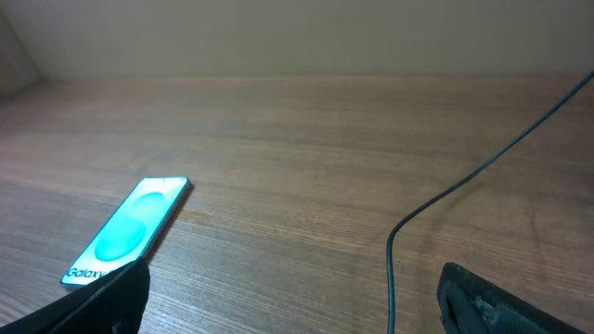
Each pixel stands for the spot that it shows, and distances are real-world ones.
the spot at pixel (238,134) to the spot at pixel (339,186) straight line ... 18.6 cm.
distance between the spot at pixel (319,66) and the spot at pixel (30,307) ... 52.1 cm.
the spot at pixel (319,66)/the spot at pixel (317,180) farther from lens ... The spot at pixel (319,66).
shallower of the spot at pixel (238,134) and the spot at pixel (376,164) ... The spot at pixel (376,164).
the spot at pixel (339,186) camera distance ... 32.6 cm.
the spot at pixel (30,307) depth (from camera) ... 25.9 cm.
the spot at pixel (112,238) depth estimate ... 29.8 cm.
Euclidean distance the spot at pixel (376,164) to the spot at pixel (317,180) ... 7.0 cm.
